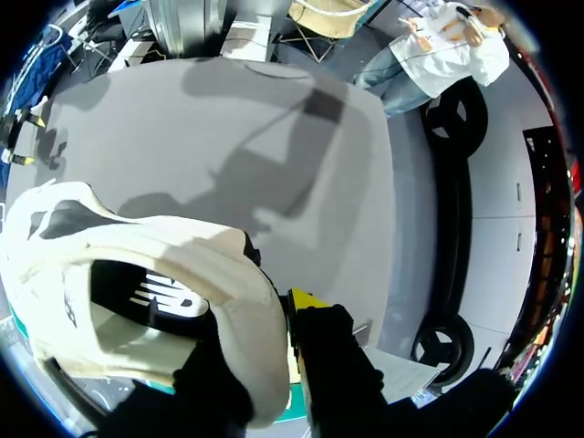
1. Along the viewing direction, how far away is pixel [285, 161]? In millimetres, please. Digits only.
421
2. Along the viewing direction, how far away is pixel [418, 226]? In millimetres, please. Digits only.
1600
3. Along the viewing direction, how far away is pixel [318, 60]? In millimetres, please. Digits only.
1306
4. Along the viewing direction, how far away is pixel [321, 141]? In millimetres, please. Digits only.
448
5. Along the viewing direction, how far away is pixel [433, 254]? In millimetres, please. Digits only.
1681
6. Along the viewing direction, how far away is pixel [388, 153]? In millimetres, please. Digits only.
514
